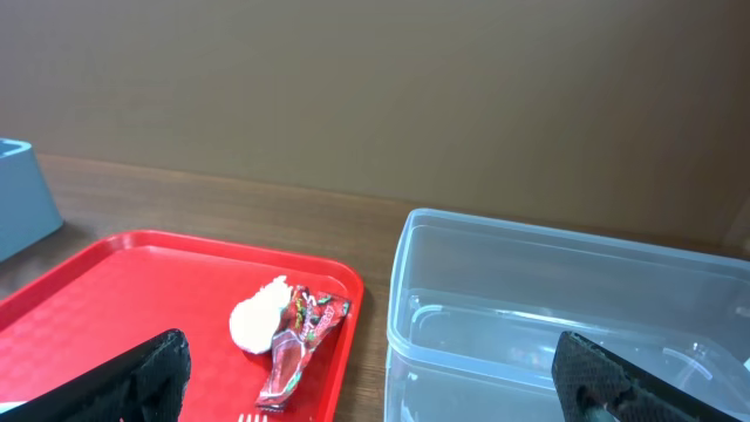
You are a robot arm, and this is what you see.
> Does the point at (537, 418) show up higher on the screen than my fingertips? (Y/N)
N.
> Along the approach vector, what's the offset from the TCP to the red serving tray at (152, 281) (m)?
0.250 m or so.
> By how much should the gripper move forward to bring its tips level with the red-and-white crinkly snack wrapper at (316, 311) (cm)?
Estimated 21.1 cm.
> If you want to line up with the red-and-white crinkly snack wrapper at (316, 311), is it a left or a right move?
I'm going with left.
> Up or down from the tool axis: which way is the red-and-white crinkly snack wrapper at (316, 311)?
It's down.
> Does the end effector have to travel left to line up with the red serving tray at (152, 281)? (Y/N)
Y
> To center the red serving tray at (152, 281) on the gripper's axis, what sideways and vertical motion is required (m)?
Move 0.227 m left and 0.158 m down.
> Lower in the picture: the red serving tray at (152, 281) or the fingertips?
The fingertips are lower in the picture.
